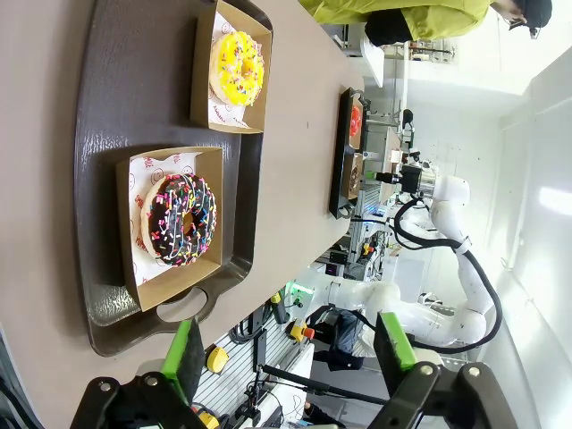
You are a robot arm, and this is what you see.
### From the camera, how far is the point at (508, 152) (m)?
4.07 m

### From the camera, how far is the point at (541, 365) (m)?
2.08 m

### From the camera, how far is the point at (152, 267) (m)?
0.32 m

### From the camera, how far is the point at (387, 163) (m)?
2.49 m

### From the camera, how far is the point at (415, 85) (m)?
4.23 m

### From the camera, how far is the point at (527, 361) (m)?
2.35 m

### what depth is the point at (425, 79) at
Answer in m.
4.10 m

